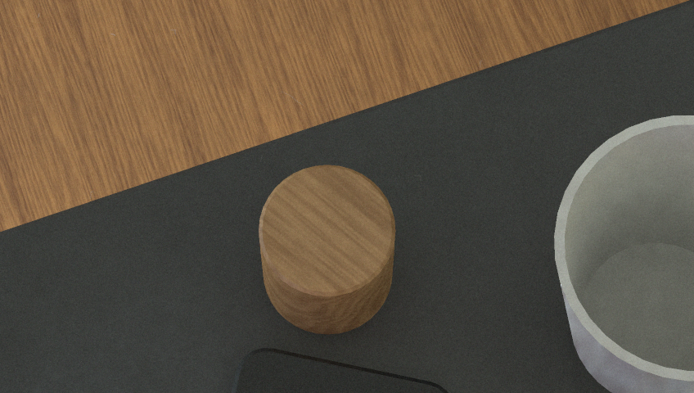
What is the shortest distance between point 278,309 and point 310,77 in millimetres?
948

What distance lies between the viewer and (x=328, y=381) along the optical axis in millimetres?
839

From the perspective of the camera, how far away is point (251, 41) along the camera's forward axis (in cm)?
179.6

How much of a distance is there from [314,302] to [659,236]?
4.69 inches

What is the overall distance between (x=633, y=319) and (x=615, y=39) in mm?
97

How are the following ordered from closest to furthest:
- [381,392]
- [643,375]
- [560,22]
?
[643,375]
[381,392]
[560,22]

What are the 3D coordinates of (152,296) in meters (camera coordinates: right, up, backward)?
(-0.063, -0.033, -0.855)

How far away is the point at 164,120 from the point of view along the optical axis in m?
1.779

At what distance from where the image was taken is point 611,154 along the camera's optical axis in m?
0.779

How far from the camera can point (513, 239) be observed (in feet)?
2.825

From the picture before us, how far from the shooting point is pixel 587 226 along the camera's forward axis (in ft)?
2.655

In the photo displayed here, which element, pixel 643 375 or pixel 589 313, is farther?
pixel 589 313

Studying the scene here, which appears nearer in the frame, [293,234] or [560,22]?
[293,234]

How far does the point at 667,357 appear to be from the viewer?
2.774 ft

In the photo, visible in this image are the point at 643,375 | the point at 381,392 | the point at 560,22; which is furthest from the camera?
the point at 560,22

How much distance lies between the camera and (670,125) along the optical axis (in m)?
0.778

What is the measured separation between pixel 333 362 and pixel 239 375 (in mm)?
30

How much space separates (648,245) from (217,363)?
0.475ft

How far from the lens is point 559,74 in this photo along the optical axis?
87.7 centimetres

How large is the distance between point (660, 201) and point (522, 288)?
5.8 centimetres

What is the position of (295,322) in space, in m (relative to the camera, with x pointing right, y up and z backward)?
(-0.017, -0.040, -0.846)

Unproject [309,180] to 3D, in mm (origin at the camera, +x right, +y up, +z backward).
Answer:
(-11, 5, -814)
